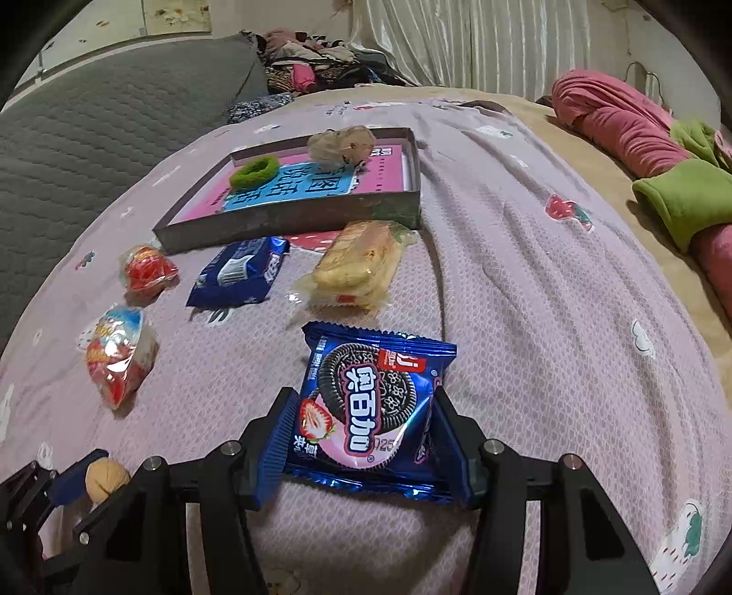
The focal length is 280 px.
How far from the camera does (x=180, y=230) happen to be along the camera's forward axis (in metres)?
0.250

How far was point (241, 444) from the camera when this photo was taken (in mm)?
77

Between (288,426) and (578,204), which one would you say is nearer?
(288,426)

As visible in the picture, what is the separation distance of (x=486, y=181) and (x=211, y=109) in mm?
1213

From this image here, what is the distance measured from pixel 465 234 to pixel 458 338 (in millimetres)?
101

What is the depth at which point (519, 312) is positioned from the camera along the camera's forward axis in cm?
14.6

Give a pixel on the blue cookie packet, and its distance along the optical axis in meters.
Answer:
[370, 407], 0.099 meters

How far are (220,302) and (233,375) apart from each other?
0.063 meters

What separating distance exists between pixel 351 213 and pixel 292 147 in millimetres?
259

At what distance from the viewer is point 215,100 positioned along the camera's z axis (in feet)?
2.681

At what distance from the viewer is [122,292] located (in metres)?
0.222

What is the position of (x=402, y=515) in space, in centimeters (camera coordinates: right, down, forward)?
(1.6, 7.9, 9.3)

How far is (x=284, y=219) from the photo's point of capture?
236mm

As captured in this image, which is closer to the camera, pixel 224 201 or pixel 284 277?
pixel 284 277

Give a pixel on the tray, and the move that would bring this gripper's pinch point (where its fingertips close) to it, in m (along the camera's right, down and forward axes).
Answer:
(293,219), offset (-0.064, -0.126, 0.107)

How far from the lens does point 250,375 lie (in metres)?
0.142

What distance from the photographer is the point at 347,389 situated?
0.104 metres

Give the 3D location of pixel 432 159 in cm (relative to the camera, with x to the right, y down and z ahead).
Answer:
(8.8, -20.4, 30.7)
